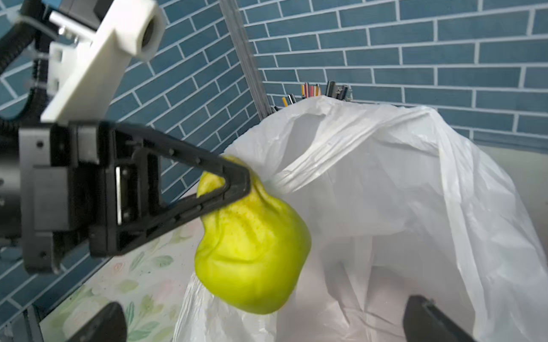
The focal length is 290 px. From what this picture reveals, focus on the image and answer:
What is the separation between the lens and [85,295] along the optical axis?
57.0cm

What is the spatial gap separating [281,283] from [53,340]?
0.584m

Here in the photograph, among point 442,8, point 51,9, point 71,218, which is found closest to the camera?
point 71,218

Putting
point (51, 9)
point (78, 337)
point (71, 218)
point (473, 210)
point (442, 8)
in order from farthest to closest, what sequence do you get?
point (442, 8), point (473, 210), point (51, 9), point (71, 218), point (78, 337)

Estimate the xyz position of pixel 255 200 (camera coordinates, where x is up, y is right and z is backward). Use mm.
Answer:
(-16, -11, -165)

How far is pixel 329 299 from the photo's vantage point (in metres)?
0.416

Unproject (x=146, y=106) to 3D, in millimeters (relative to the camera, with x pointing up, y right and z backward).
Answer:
(146, -306, -668)

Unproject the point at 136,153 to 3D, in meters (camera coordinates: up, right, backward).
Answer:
(0.008, -0.068, -0.137)

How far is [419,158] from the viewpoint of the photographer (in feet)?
0.760

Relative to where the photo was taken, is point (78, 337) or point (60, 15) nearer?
point (78, 337)

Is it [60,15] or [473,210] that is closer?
[60,15]

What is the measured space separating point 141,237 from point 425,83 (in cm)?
59.9

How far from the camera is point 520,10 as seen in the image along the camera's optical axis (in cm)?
42.5

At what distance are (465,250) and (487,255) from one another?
0.012 m

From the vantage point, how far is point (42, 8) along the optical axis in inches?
5.44

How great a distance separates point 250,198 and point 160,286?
44.8 cm

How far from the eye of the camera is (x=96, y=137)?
122 millimetres

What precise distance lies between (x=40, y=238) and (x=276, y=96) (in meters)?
0.804

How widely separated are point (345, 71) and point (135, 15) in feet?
1.983

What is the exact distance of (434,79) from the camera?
0.561 meters

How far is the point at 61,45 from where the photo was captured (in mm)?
142

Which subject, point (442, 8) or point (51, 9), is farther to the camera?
point (442, 8)

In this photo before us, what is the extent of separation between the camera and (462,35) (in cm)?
48.8
